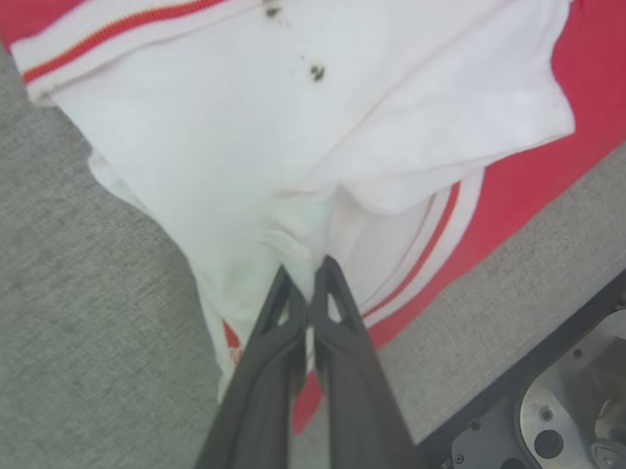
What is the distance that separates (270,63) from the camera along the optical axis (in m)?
0.131

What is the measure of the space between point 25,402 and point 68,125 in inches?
3.60

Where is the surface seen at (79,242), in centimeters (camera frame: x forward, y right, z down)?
(13.5, -7.5, 0.3)

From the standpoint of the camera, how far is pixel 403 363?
0.506 feet

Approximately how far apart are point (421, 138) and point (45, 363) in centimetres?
14.3

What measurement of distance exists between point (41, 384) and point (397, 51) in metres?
0.159

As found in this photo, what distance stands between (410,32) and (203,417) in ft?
0.485

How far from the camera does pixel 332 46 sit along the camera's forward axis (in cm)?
13.2

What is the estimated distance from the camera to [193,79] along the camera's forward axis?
13.0cm

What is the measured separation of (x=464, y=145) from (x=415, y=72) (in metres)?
0.029

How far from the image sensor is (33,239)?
0.439ft

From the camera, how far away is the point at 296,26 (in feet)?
0.433

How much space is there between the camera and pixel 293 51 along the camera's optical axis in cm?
13.2

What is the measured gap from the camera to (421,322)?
0.513 feet

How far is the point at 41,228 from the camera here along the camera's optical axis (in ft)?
0.440

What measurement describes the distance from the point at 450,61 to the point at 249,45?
6.4cm

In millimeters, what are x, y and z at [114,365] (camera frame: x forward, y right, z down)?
(138, -66, 44)

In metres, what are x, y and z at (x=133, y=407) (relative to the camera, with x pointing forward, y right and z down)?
(0.140, -0.061, 0.059)
